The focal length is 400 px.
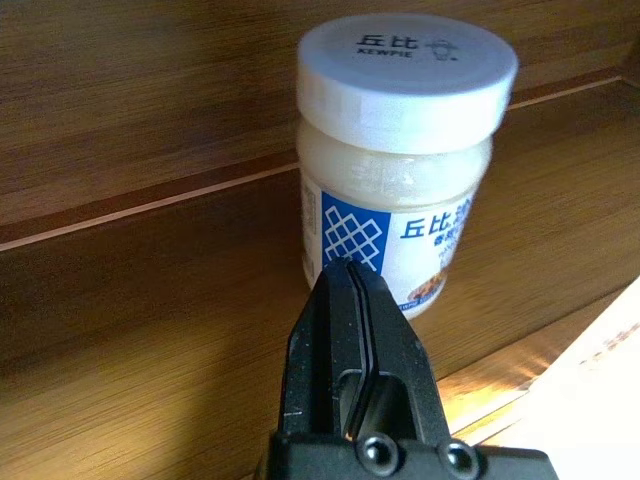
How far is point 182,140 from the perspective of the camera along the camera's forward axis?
0.716ft

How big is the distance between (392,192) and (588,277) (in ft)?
0.432

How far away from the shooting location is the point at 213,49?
190 mm

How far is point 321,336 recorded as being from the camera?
0.081 m

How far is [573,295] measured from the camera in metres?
0.176

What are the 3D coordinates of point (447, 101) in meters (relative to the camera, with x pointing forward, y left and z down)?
(0.093, -0.030, -0.033)

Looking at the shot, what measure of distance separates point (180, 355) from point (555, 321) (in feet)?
0.515

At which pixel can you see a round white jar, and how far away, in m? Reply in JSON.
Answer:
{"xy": [399, 150], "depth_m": 0.102}

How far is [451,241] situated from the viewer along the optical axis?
13.7 cm

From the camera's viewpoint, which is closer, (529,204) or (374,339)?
(374,339)

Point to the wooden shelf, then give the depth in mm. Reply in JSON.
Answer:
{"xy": [149, 331], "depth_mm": 170}

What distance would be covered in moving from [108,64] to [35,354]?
0.130m

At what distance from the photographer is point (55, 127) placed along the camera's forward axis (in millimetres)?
185

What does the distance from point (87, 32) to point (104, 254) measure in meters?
0.103

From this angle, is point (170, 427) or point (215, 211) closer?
point (170, 427)

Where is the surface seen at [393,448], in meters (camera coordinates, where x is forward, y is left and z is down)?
(0.058, -0.011, 0.031)

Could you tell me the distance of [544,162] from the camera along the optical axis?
0.256m

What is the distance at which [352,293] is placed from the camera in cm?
8.9
